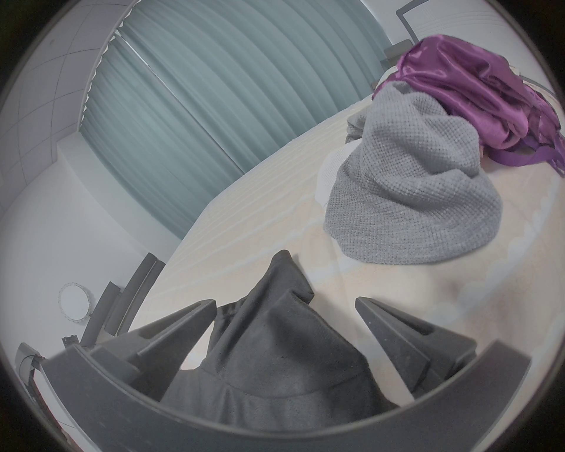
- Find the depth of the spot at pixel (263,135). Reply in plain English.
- 115.6 centimeters from the camera.
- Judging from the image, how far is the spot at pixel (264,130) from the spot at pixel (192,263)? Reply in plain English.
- Around 114.4 centimeters, point to point.
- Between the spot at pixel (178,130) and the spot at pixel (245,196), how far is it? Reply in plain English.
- Straight line: 129.3 centimeters.
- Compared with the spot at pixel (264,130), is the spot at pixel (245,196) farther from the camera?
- No.
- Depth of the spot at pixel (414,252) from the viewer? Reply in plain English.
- 8.6 centimeters.
